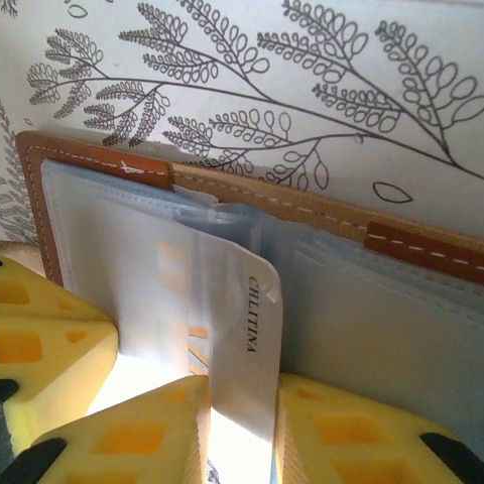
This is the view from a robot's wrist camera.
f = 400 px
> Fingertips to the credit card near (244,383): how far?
Close to 7 millimetres.
